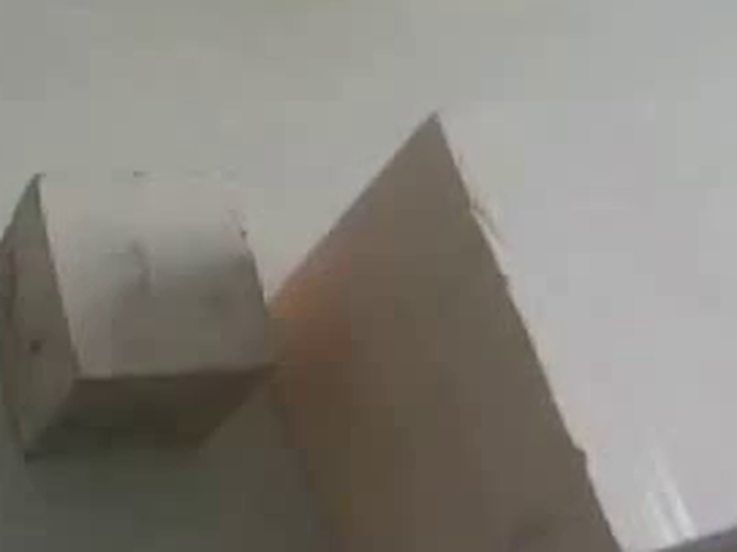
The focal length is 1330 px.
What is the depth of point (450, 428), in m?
0.23
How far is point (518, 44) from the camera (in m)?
0.34
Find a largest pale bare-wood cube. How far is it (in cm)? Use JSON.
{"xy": [586, 352], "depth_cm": 21.0}
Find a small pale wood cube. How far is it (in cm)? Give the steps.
Location: (121, 284)
Endpoints: (122, 175), (140, 444)
Span in the image = √((140 − 122)² + (444 − 175)²) = 270 px
True span ≈ 5.0 cm
Distance = focal length × true span / span in the image = 1330 × 5.0 / 270 = 24.6 cm
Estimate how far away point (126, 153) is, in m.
0.29
